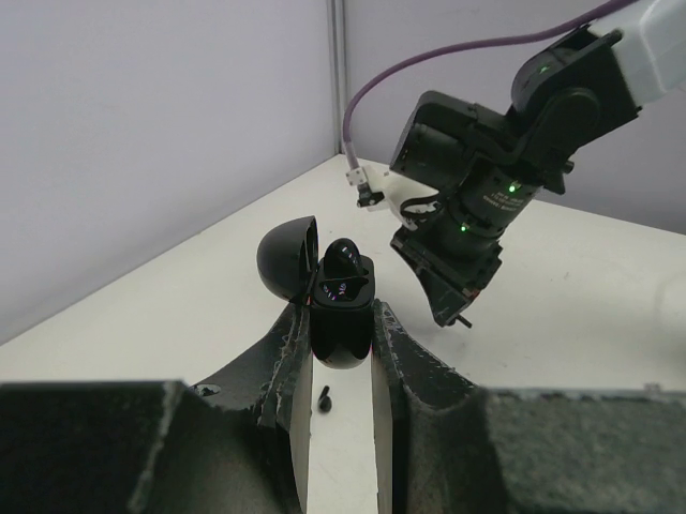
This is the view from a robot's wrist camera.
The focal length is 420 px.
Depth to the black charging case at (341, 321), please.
The estimated depth of the black charging case at (341, 321) from the camera is 12.7cm.

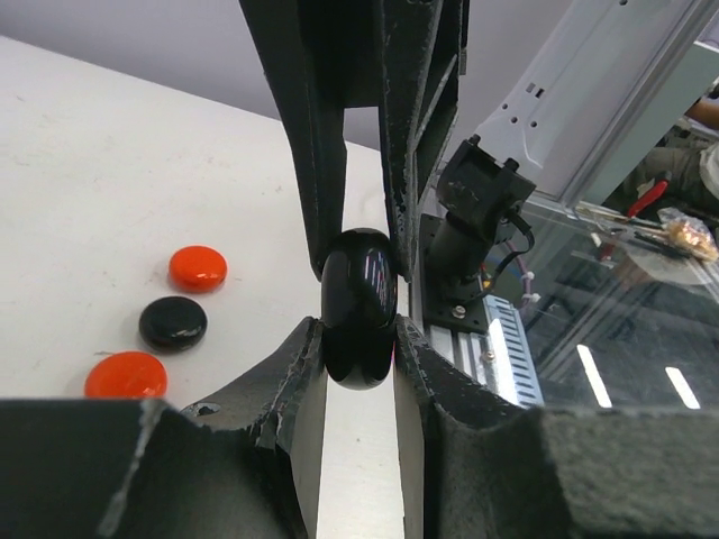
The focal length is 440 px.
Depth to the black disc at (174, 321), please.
The estimated depth of the black disc at (174, 321) from the camera is 33.1cm.

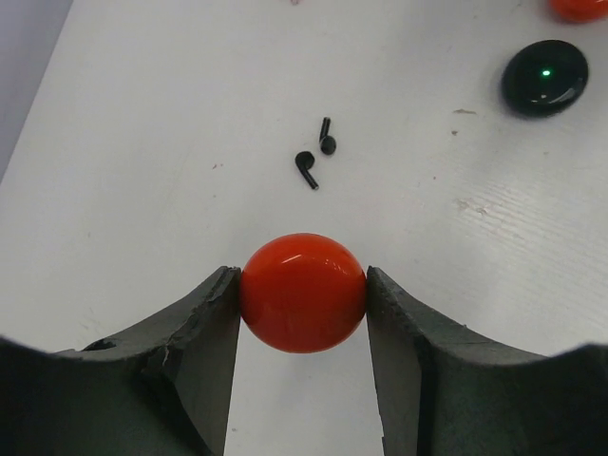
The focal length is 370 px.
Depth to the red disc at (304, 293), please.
The estimated depth of the red disc at (304, 293) from the camera is 13.5cm.

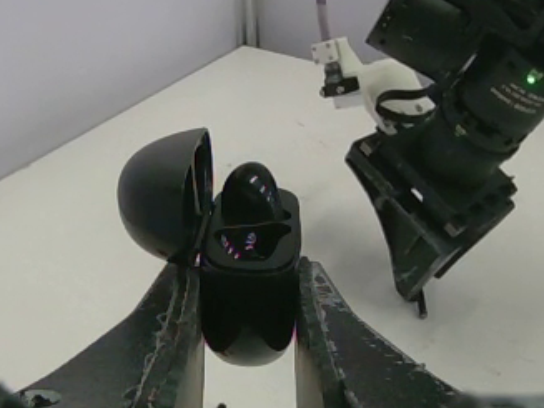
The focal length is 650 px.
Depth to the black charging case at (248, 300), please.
The estimated depth of the black charging case at (248, 300) from the camera is 12.7cm.

